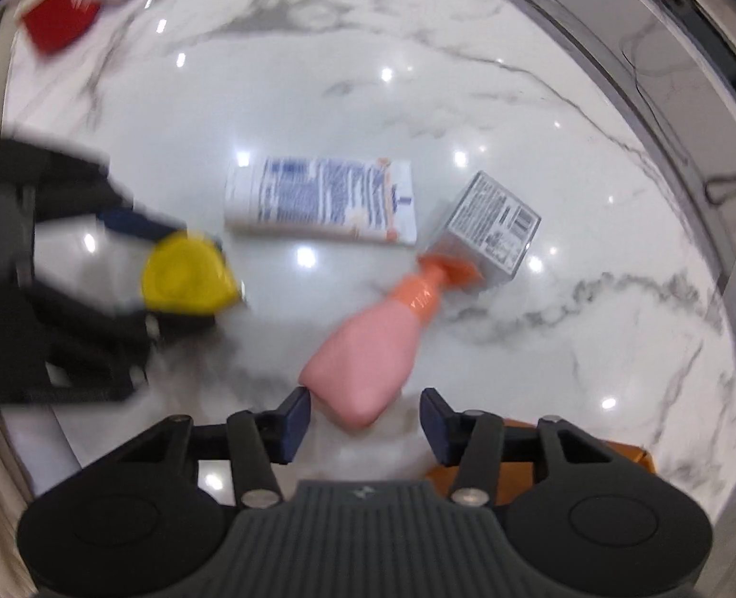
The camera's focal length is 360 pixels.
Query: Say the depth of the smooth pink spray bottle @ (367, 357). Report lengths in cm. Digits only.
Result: 14.7
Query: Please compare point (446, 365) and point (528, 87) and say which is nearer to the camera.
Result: point (446, 365)
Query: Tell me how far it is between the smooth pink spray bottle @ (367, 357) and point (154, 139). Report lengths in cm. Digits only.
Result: 21.6
